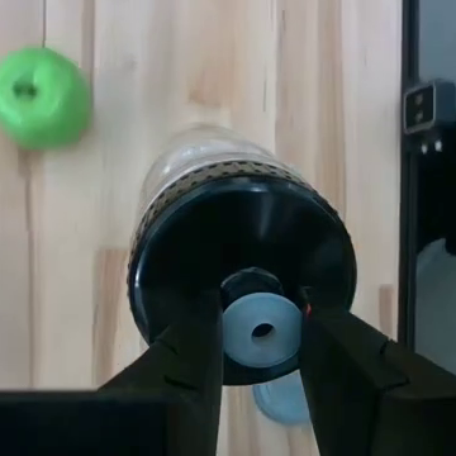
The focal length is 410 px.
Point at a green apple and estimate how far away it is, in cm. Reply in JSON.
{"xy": [38, 84], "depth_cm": 31.2}
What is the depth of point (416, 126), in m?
0.412
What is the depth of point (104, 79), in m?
0.384
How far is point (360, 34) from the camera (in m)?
0.430
